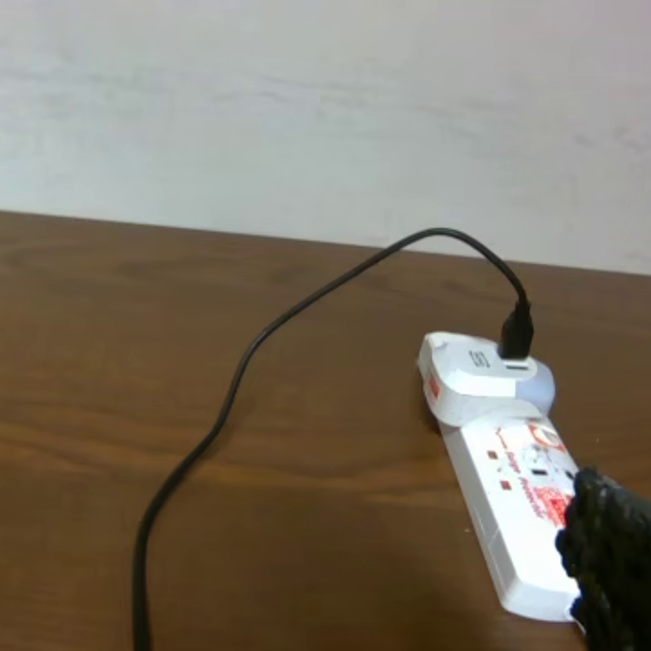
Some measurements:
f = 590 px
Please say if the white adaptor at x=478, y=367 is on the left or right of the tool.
Right.

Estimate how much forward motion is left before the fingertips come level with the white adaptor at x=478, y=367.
223 millimetres.

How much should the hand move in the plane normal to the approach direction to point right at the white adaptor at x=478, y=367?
Right: 125 millimetres; down: 91 millimetres.

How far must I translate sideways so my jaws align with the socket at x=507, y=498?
Right: 125 millimetres.

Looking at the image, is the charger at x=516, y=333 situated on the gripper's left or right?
Right.

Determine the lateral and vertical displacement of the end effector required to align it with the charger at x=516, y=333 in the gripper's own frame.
Right: 151 millimetres; down: 77 millimetres.

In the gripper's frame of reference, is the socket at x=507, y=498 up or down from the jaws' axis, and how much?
Down: 132 millimetres.

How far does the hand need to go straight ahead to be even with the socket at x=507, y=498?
161 millimetres.

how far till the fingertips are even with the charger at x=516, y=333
239 millimetres.

